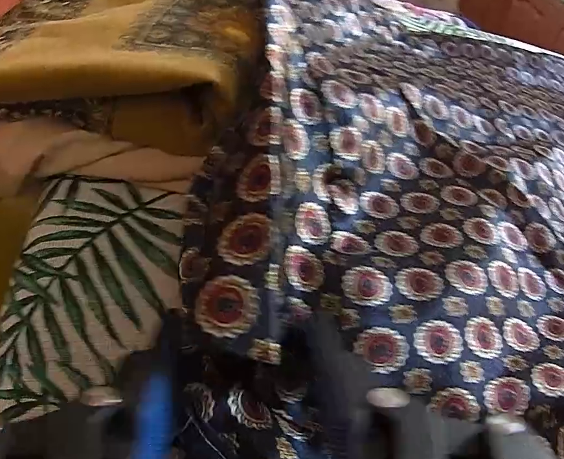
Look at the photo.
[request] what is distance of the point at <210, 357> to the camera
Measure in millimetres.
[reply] around 107 mm
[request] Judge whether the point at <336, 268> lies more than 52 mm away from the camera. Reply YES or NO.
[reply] YES
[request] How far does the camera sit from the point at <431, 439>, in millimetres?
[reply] around 65 mm
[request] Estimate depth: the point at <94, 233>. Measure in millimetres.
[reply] around 147 mm
